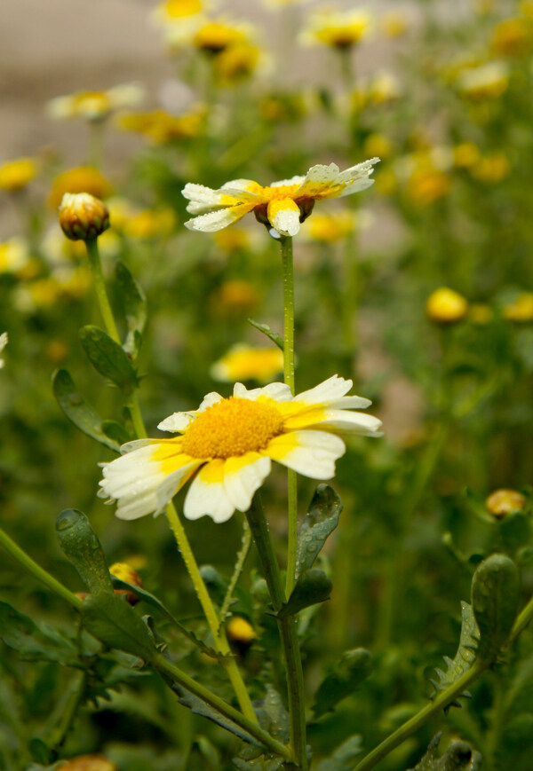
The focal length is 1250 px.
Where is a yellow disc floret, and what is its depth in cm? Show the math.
Pixel: (233, 428)
Opposite edges: (182, 444), (281, 415)
Span in the image = √((281 − 182)² + (444 − 415)²) = 103 px
Physical span ≈ 1.9 cm
Distance from the camera = focal length × physical span / span in the image = 1250 × 1.9 / 103 = 23.1 cm
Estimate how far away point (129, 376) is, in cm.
27.2
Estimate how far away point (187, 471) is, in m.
0.225
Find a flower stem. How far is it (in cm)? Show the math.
Pixel: (290, 384)
Opposite edges: (288, 238), (290, 592)
Span in the image = √((290 − 288)² + (592 − 238)²) = 354 px
Physical span ≈ 7.2 cm
Distance from the camera = focal length × physical span / span in the image = 1250 × 7.2 / 354 = 25.4 cm
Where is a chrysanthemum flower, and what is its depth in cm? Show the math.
Pixel: (235, 447)
Opposite edges: (102, 492), (369, 402)
Span in the image = √((369 − 102)² + (492 − 402)²) = 282 px
Physical span ≈ 5.1 cm
Distance from the camera = focal length × physical span / span in the image = 1250 × 5.1 / 282 = 22.6 cm
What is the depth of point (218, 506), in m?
0.214
